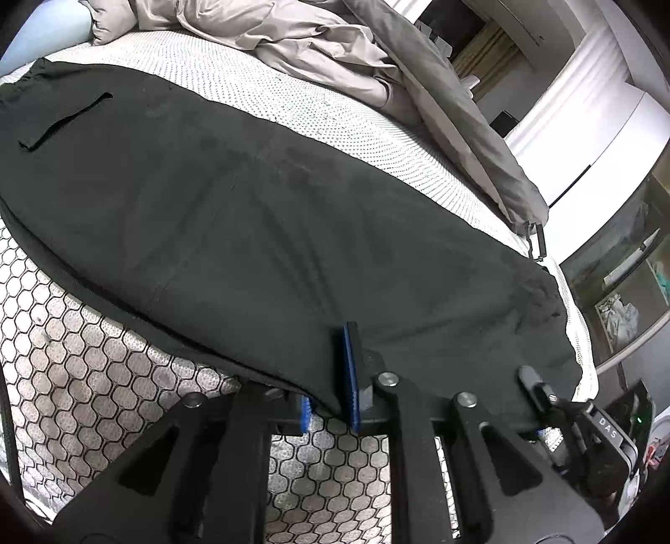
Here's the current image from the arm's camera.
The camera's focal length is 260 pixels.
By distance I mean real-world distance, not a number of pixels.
straight-line distance the point at (254,247) to the point at (369,296) - 81 millimeters
camera-to-point at (198,291) distance - 111 millimeters
lens-to-point at (254,247) distance - 148 millimeters
depth to the point at (322,258) - 169 millimeters
camera range to the point at (369,296) - 170 millimeters
distance from the point at (198,291) to the point at (503,164) - 705 millimeters
